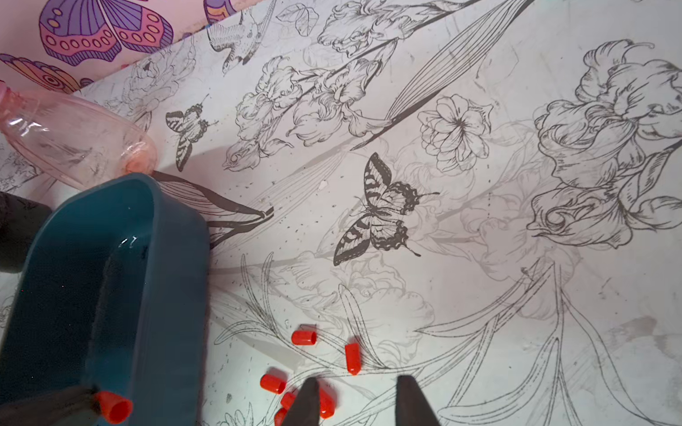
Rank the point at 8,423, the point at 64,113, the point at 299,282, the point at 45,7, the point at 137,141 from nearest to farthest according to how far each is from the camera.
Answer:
the point at 8,423 < the point at 299,282 < the point at 64,113 < the point at 137,141 < the point at 45,7

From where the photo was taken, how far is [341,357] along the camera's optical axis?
8.17 inches

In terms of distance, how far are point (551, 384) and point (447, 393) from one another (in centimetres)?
5.6

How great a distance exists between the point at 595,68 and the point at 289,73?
0.875ft

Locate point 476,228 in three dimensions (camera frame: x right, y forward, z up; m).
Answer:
(0.092, 0.199, -0.010)

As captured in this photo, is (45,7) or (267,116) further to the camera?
(45,7)

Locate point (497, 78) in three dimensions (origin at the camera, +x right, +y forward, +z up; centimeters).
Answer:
(12.1, 22.8, 9.6)

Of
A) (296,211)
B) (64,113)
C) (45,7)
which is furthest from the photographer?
(45,7)

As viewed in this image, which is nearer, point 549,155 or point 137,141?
point 549,155

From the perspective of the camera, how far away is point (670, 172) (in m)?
0.165

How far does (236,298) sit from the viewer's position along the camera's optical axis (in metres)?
0.261

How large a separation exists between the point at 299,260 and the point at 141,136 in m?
0.269

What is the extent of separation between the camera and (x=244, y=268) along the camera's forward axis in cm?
26.7

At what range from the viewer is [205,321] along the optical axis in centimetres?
26.4

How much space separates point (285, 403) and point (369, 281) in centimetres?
9.7

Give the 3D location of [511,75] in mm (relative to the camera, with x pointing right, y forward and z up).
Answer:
(130, 224, 97)

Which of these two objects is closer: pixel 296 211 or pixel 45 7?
pixel 296 211

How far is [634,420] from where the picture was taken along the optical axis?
13.8cm

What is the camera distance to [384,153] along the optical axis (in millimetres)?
248

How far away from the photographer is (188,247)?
24.9 cm

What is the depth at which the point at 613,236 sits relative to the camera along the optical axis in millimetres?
166

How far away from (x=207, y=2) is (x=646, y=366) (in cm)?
56.3

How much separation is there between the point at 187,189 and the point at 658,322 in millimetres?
386
